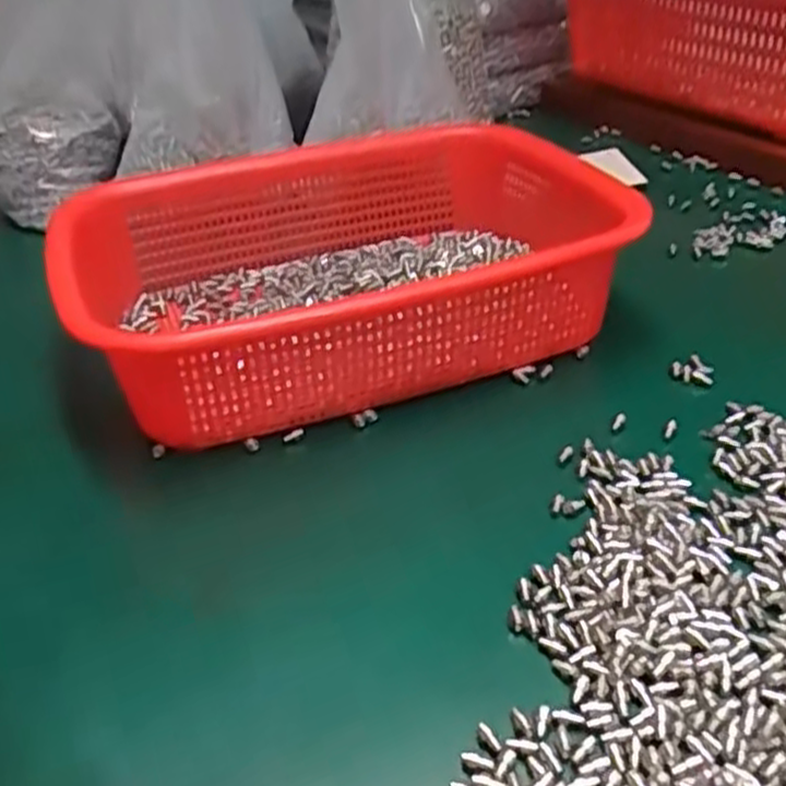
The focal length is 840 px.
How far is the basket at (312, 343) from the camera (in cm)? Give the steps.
Endpoints: (62, 328), (651, 217)
Physical size ≈ 32.7 cm
Apparent size = sqrt((651 - 62)^2 + (328 - 217)^2) = 599 px
Distance = focal length * physical size / apparent size = 840 * 32.7 / 599 = 45.9 cm
